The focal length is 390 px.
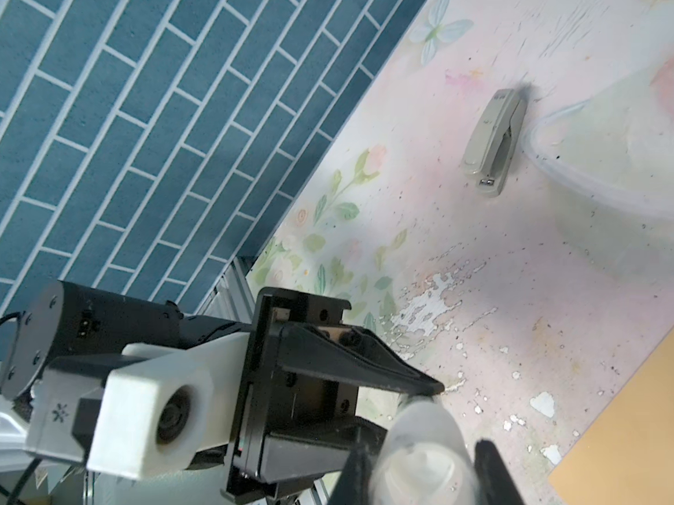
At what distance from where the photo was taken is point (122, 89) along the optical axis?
0.570 metres

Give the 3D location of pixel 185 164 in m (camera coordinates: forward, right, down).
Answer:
(0.650, -0.218, -0.125)

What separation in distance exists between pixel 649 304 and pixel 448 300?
187 mm

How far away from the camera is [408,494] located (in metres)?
0.078

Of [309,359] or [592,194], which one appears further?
[592,194]

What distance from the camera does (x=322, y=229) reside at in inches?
23.80

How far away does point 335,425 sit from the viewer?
0.219 meters

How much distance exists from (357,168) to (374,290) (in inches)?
7.39

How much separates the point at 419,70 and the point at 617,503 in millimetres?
515

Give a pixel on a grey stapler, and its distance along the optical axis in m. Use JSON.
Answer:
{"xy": [496, 141], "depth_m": 0.371}

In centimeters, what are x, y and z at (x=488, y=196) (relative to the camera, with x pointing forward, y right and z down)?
(39.7, 16.5, -5.6)

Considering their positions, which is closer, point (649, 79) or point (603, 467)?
point (603, 467)

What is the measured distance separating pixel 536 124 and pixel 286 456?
36.6cm

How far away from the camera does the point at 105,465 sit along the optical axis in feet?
0.481

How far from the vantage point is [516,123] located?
38.6cm

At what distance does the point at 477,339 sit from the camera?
1.200 ft

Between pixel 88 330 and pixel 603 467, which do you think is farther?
pixel 603 467

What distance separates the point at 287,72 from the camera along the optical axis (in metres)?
0.626
